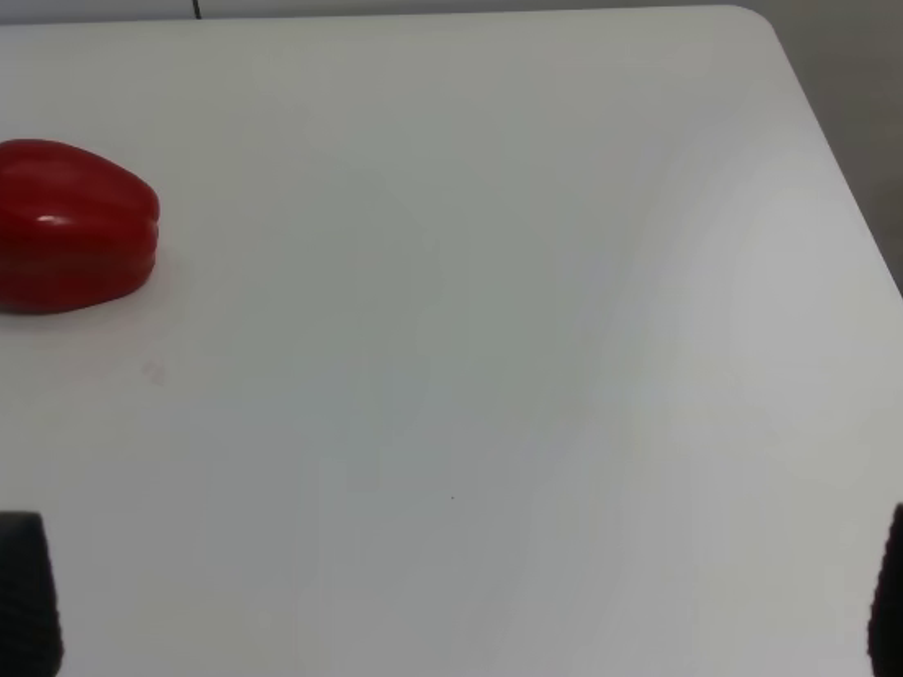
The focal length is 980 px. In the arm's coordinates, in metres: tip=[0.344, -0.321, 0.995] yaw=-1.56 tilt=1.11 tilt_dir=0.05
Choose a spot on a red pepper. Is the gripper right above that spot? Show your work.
Red pepper: pixel (64, 223)
Where the gripper would land: below the picture
Error right in the picture ≈ -0.192 m
Error up in the picture ≈ 0.281 m
Picture right, in the arm's axes = (cos(yaw), sin(yaw)) = (cos(-1.56), sin(-1.56)) = (0.011, -1.000)
Picture up, in the arm's axes = (-sin(yaw), cos(yaw)) = (1.000, 0.011)
Move = error right × picture right + error up × picture up = -0.192 × (0.011, -1.000) + 0.281 × (1.000, 0.011) = (0.279, 0.195) m
Goal = tip + move = (0.344, -0.321) + (0.279, 0.195) = (0.623, -0.126) m
Length of the move = √(0.279² + 0.195²) = 0.340 m
Lined up (within 0.02 m)? 0.340 ≥ 0.02, so no
